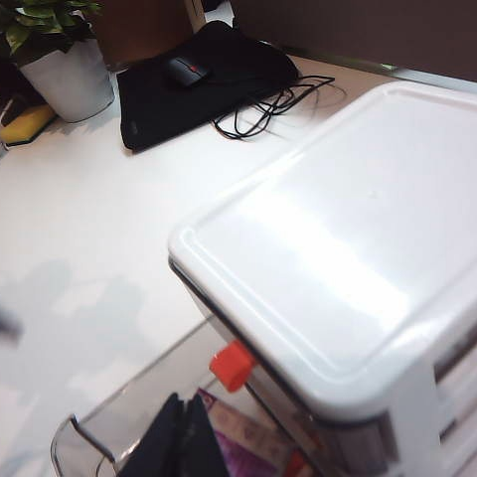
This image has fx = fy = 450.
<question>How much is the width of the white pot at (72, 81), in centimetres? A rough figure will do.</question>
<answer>13 centimetres.</answer>
